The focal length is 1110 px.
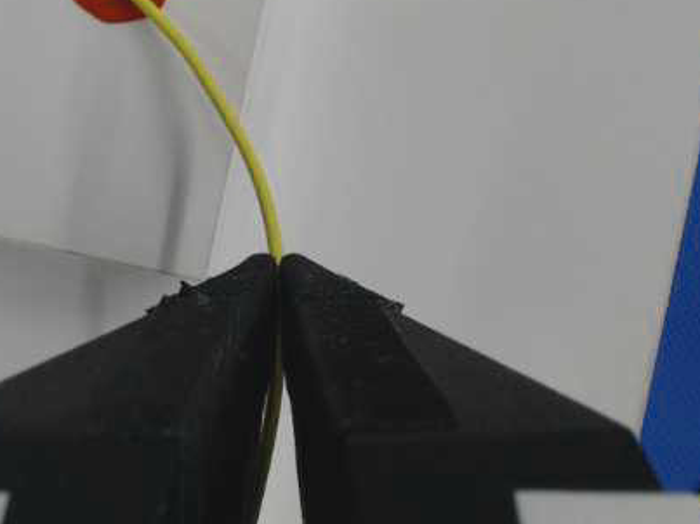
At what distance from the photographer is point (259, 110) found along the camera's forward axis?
21.6 centimetres

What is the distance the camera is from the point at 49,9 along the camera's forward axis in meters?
0.187

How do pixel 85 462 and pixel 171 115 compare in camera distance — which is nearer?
pixel 85 462

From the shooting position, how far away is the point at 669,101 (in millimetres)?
227

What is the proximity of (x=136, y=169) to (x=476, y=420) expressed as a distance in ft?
0.402

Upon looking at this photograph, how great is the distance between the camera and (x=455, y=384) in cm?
9.5

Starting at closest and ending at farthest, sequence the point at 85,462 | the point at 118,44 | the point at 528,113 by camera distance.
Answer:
the point at 85,462
the point at 118,44
the point at 528,113

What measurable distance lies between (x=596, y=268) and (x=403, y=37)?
6.1 cm

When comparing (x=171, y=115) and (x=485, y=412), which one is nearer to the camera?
(x=485, y=412)

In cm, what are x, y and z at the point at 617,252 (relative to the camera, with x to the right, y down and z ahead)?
(5.4, -0.2, 22.8)

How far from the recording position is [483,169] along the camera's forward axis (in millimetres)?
223

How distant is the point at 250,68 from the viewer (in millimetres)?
192

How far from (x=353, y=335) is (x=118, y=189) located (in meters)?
0.089

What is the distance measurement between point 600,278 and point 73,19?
115mm

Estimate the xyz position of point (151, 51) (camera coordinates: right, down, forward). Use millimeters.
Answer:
(-34, -37, 190)

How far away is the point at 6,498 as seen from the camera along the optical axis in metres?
0.069

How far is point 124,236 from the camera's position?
0.193m

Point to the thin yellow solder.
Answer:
(226, 120)
